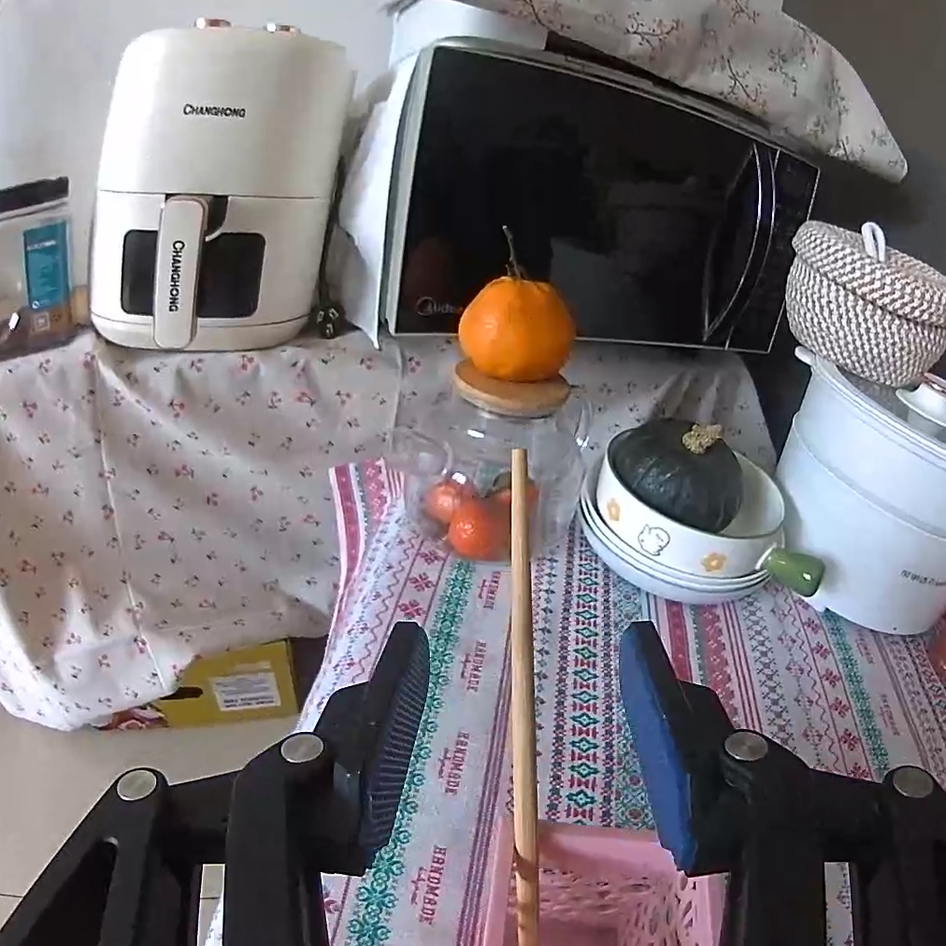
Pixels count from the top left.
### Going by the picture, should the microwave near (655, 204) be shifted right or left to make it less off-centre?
left

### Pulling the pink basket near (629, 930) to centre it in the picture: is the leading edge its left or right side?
left

